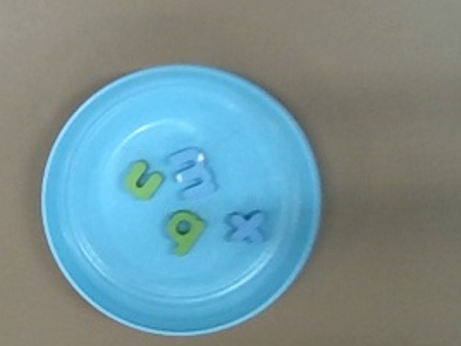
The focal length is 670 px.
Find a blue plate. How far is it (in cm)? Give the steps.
Location: (181, 185)
Edge pixels: (85, 296), (278, 103)
Apparent size = sqrt((278 - 85)^2 + (296 - 103)^2) = 273 px
Actual size: about 20.0 cm
Depth = focal length * actual size / apparent size = 670 * 20.0 / 273 = 49.1 cm
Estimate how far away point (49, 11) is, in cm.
48.6
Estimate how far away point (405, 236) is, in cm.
50.5
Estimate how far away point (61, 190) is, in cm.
49.1
